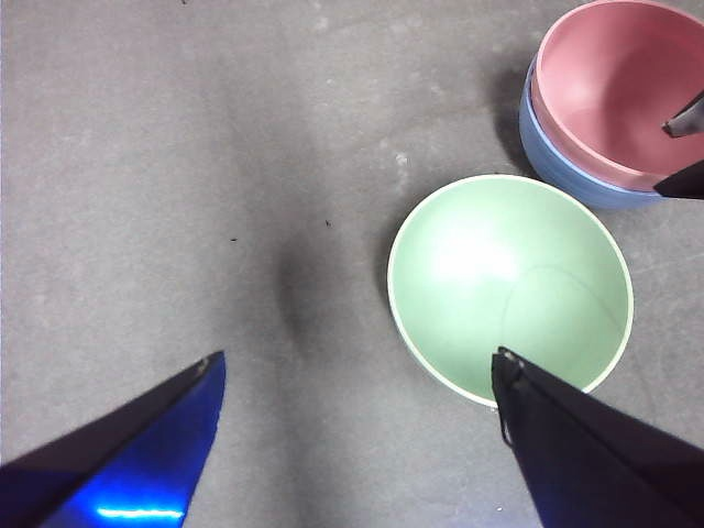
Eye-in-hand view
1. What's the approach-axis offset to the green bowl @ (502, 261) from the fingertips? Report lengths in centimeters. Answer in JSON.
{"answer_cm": 24.4}
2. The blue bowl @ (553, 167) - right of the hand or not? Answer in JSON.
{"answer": true}
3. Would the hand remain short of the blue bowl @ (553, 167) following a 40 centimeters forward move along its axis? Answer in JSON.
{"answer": false}
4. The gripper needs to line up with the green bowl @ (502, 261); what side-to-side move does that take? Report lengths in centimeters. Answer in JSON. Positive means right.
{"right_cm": 10.4}
